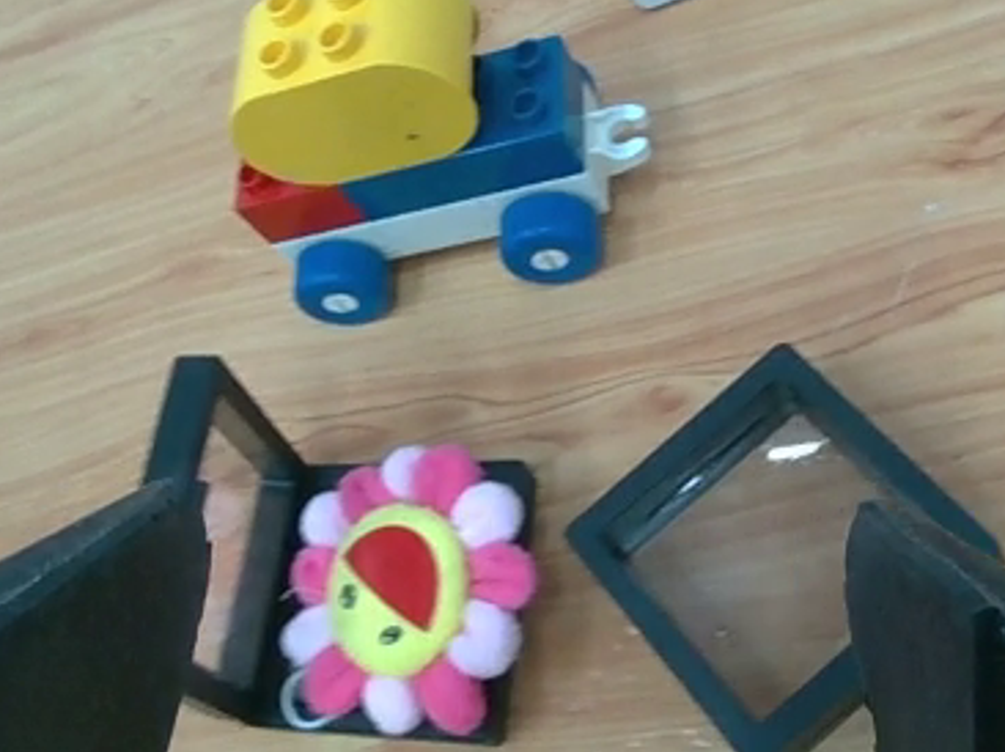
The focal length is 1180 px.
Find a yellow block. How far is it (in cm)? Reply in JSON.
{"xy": [358, 42], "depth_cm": 27.2}
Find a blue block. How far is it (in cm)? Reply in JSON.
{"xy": [525, 146], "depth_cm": 29.6}
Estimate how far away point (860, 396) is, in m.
0.284
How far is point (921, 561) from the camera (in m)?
0.116
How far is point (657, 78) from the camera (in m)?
0.349
